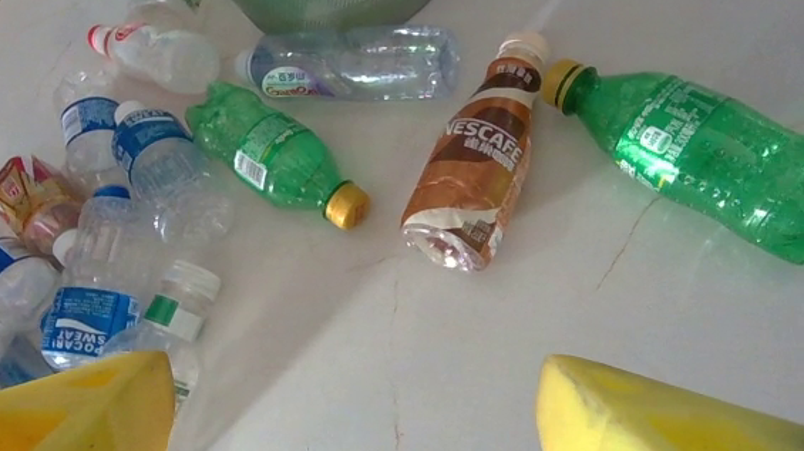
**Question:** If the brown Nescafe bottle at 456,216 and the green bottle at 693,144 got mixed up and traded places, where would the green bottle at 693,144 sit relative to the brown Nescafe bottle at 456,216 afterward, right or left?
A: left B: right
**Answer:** A

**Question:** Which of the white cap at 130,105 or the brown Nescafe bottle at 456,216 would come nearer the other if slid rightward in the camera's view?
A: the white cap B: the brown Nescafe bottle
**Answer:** A

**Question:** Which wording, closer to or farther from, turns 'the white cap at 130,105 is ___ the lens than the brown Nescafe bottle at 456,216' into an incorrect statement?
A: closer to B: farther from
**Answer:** A

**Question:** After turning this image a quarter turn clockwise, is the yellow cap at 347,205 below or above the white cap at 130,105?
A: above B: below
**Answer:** B

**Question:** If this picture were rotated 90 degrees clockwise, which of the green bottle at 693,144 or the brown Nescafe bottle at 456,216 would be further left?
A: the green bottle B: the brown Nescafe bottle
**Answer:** B

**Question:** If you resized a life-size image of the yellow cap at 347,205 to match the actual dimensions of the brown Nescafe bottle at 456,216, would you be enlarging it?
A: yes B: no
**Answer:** A

